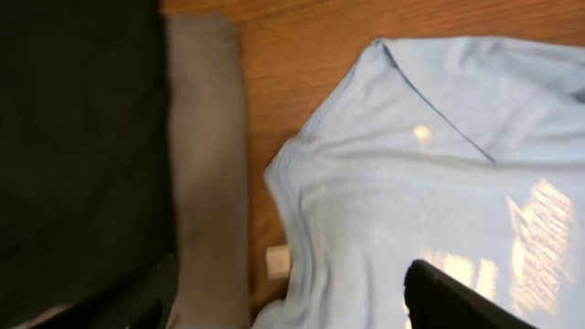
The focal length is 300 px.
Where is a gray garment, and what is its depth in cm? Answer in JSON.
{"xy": [207, 101], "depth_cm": 25.0}
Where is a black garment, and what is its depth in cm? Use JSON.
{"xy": [86, 209], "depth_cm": 20.7}
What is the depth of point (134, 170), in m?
0.21
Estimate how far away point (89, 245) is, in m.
0.21
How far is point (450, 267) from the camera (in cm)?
28.5
